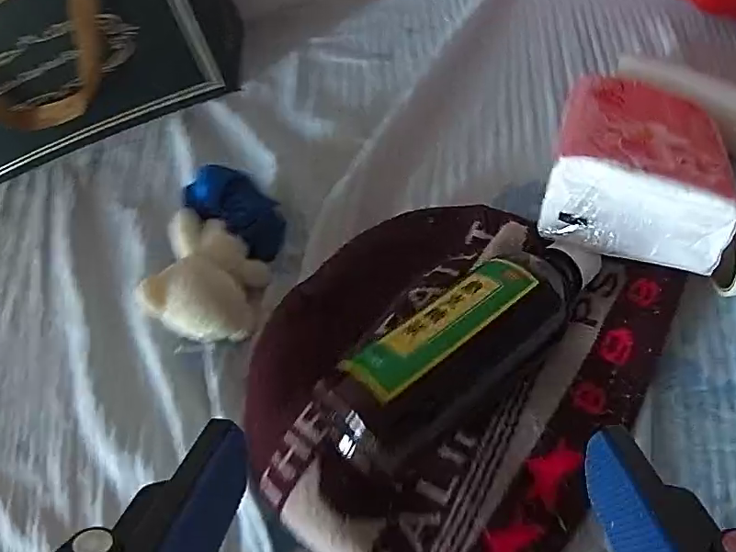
Q1. After exchanging the two side halves of this picture, would the right half contain the plush toy at (201, 297)?
A1. Yes

Q2. With pixel x growing to the right, is the x of the plush toy at (201, 297) minus the x of the dark bottle at (431, 372) negative or positive?
A2. Negative

Q3. Suppose a robot must pull the dark gift box at (99, 23), not push it, so it ends up further off-centre in the image. Which side of the dark gift box at (99, 23) should the gripper hold, right or left?
A3. Left

Q4. Which half of the photo would you search to find the part of the dark gift box at (99, 23), right or left?
A4. Left

